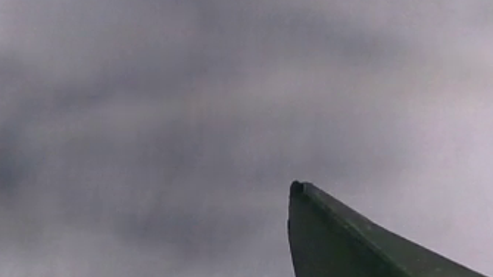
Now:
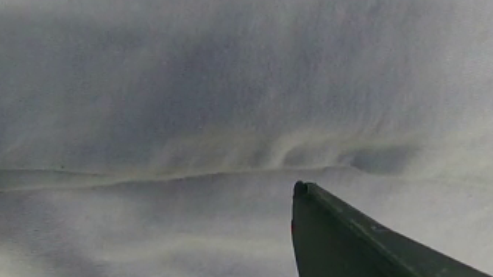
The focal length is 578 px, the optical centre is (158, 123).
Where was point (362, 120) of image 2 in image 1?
out of view
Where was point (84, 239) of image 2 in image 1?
out of view
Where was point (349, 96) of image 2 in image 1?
hidden
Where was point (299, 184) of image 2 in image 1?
on the gripper
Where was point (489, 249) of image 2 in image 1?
out of view
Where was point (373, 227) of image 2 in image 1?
on the gripper
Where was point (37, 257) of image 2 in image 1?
out of view
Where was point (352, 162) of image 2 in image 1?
out of view
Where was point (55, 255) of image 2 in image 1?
out of view
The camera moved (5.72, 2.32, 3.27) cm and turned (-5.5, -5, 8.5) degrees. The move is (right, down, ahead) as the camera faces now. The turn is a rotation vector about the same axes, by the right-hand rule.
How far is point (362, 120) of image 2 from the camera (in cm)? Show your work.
Same point in image 1: out of view, so can't triangulate
Depth ≈ 16.5 cm
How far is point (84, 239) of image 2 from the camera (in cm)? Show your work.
Same point in image 1: out of view, so can't triangulate
Depth ≈ 17.4 cm
